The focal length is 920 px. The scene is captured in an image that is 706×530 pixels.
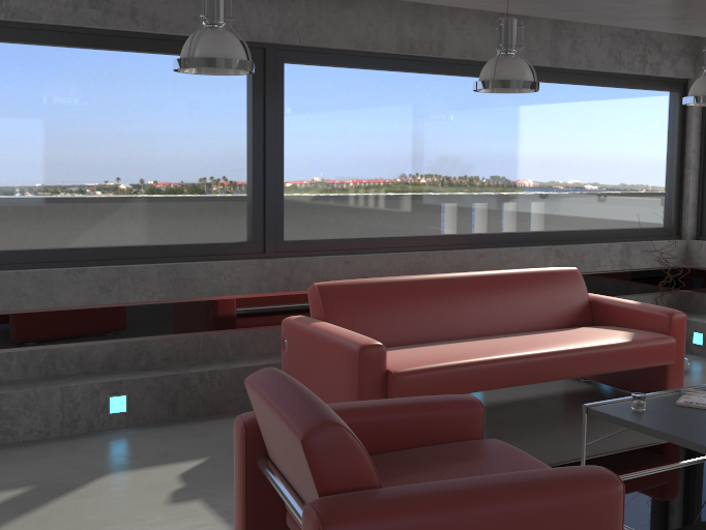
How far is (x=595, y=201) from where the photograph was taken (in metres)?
8.08

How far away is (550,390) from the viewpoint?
22.0 ft

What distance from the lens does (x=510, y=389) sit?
6.73 meters

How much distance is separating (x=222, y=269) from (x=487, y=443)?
3001 mm

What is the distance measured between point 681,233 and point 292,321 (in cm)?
451

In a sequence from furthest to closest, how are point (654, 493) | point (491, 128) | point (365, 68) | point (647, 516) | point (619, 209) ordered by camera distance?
point (619, 209) > point (491, 128) > point (365, 68) > point (654, 493) > point (647, 516)

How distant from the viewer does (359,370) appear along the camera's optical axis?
5.01 metres

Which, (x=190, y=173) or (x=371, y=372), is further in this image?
(x=190, y=173)

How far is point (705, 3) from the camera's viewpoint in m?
5.49

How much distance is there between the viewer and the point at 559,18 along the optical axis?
6.15 m

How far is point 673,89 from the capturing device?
8.33 meters

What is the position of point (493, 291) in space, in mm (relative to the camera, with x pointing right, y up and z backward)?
(982, -184, -6391)

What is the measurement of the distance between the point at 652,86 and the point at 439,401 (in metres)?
5.45

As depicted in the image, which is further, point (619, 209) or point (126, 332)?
point (619, 209)

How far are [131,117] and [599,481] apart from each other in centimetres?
419

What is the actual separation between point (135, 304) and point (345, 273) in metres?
1.55

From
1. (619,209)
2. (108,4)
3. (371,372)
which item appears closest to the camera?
(371,372)

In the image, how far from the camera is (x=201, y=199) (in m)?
6.31

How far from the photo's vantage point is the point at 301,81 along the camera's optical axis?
6586mm

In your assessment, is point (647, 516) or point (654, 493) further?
point (654, 493)

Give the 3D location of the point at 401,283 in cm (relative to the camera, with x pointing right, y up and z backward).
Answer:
(32, -12, -610)

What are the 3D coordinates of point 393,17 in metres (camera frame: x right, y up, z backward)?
(0.30, 1.82, -6.72)

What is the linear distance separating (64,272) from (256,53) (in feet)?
6.44
